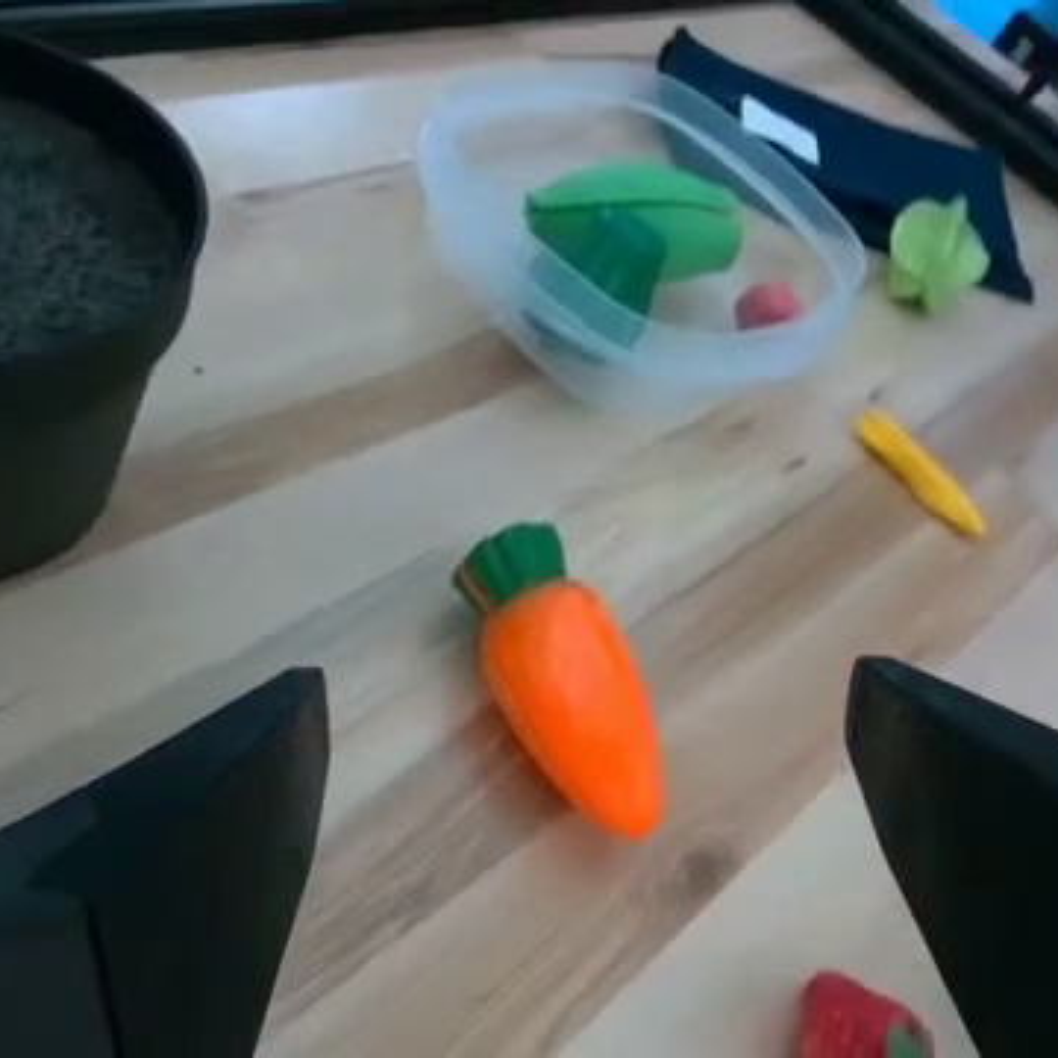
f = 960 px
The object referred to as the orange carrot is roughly 9.2 centimetres long.
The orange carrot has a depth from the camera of 25.2 centimetres.
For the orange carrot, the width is 4.0 centimetres.
